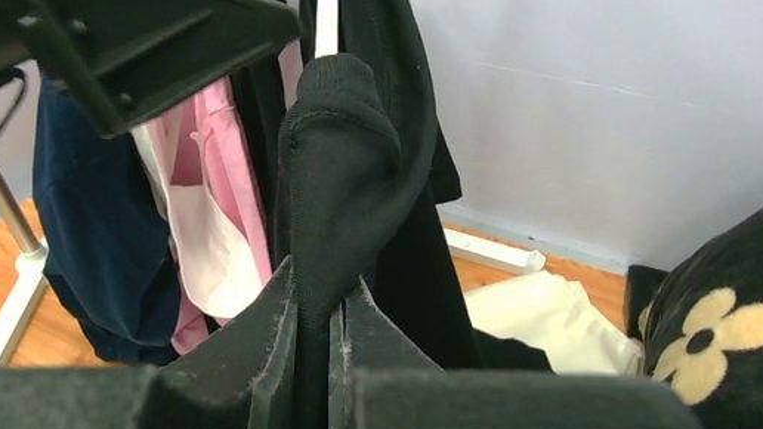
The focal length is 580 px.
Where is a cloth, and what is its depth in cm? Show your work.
Pixel: (111, 274)
Opposite edges: (44, 229), (158, 211)
Size in the image = √((158 − 44)² + (229 − 211)²) = 115 px
True size ≈ 8.5 cm
Distance from the camera = focal length × true size ÷ size in the image = 580 × 8.5 ÷ 115 = 42.9 cm
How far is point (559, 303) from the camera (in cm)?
68.9
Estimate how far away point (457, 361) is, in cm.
20.8
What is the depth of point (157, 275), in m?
0.461
